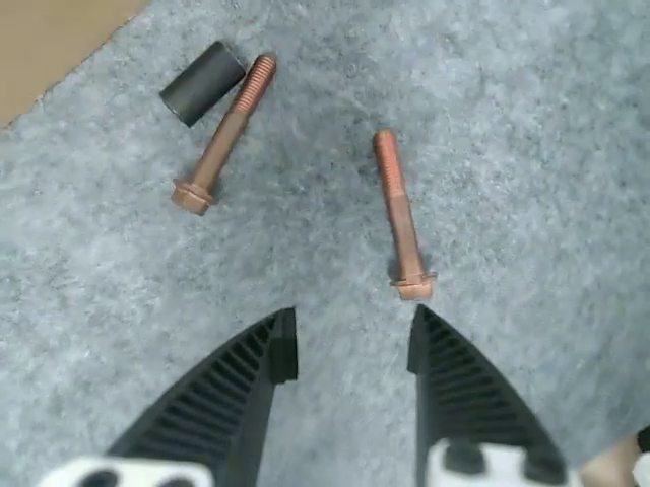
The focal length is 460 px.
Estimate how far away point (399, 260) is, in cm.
20.1
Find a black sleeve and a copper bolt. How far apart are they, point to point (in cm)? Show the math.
Black sleeve: at (202, 83), depth ≈ 18.8 cm
Copper bolt: at (397, 214), depth ≈ 20.1 cm
Gap in the image plane ≈ 9.7 cm
Depth gap = 20.1 − 18.8 = 1.3 cm
Distance = √(gap in the image plane² + depth gap²) = √(9.7² + 1.3²) = 9.8 cm
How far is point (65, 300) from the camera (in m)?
0.20
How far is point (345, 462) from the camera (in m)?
0.21
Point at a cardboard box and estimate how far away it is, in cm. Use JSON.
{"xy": [50, 31], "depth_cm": 17.4}
